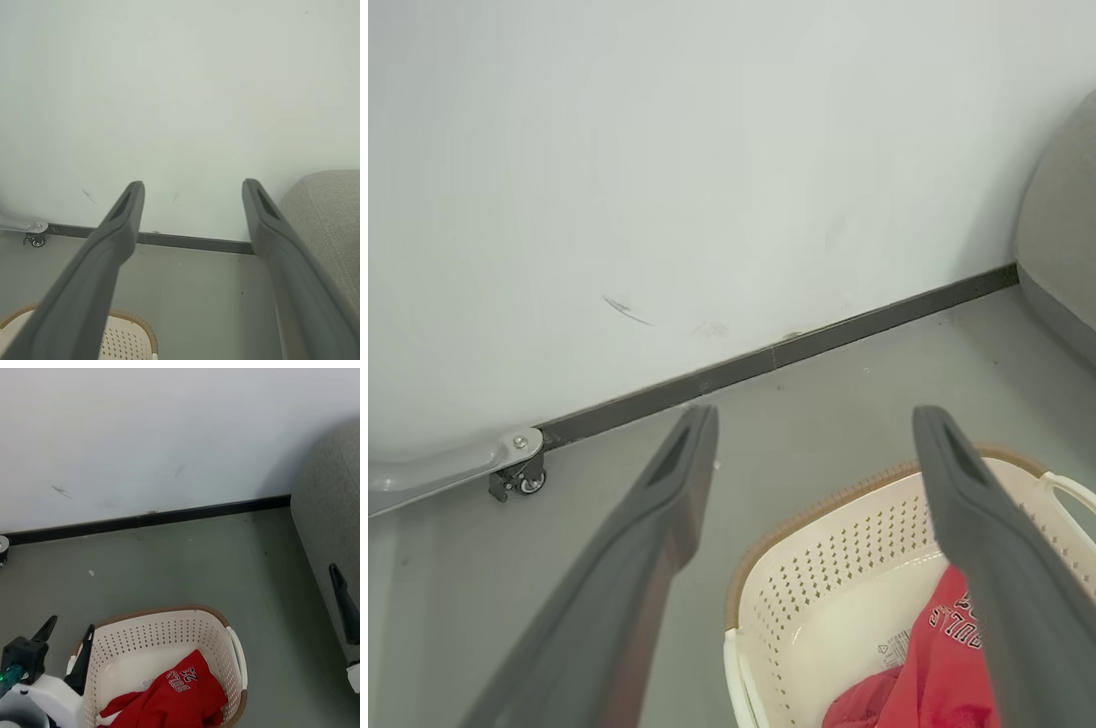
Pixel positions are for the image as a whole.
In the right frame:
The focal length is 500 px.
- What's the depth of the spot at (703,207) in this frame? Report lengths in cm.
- ~52 centimetres.
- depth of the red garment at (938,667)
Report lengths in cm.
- ~36 centimetres.
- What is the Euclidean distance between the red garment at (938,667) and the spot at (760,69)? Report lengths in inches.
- ~21 inches.
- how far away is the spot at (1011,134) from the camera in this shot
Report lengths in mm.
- ~541 millimetres.
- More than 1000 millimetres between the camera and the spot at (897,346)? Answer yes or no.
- No.
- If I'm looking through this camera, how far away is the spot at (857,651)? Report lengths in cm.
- ~45 centimetres.
